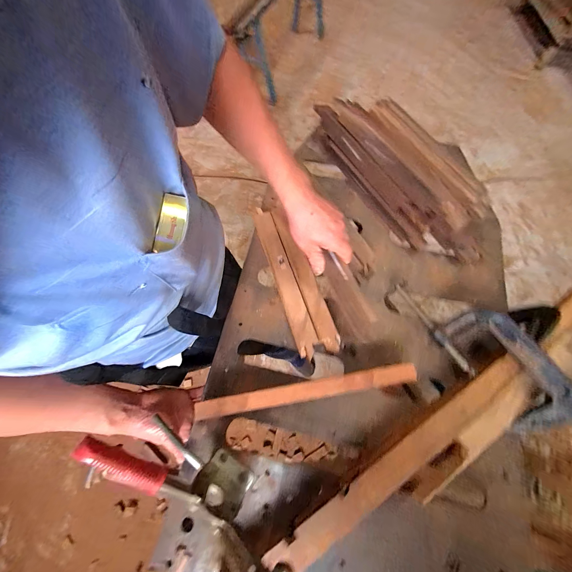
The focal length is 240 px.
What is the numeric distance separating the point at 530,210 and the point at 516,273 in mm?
449

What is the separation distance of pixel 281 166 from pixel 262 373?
330 millimetres

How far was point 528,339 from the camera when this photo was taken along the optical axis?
365mm

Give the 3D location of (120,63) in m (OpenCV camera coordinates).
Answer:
(-0.097, -0.130, 0.141)

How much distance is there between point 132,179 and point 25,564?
170.4cm

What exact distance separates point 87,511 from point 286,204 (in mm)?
1535

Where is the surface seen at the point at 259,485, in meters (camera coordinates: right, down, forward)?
(-0.040, 0.308, 0.372)

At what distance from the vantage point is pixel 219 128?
1.112ft

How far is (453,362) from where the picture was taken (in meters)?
0.397

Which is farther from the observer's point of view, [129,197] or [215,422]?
[215,422]

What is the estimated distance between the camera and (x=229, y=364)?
0.426 m

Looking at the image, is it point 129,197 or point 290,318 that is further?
point 290,318

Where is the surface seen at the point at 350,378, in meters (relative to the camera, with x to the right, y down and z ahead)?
(0.102, 0.146, 0.380)

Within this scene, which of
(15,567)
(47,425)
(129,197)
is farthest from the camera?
(15,567)

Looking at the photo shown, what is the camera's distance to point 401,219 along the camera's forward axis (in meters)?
0.476

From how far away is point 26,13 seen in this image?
105 mm

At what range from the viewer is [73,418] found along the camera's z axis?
1.142 ft

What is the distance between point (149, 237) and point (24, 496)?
5.412ft

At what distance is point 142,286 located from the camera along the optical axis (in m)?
0.218

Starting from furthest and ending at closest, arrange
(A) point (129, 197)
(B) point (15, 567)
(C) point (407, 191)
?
(B) point (15, 567) → (C) point (407, 191) → (A) point (129, 197)

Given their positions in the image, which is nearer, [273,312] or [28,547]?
[273,312]

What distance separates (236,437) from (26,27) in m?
0.458

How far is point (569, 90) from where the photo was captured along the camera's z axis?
1532 millimetres
